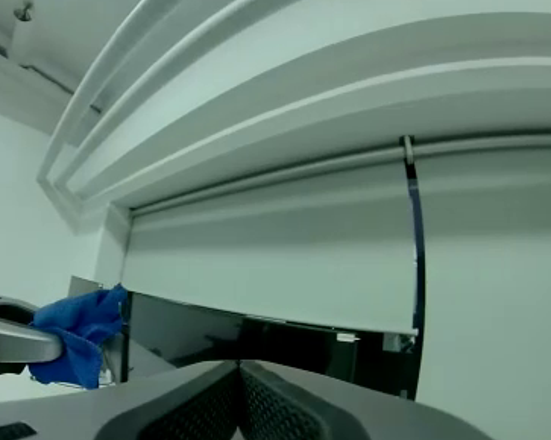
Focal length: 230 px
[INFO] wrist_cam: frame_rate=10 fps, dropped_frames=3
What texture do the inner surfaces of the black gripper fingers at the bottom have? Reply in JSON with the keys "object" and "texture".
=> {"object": "gripper fingers", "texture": "bumpy grid"}
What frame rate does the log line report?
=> 10 fps
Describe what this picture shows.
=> A wide-angle view looks up past a black gripper at pale roller blinds over a window, white pipes near the ceiling, and a crumpled blue item at the left.
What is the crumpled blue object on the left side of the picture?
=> It looks like a blue cloth.
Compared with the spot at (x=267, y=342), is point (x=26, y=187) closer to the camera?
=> No
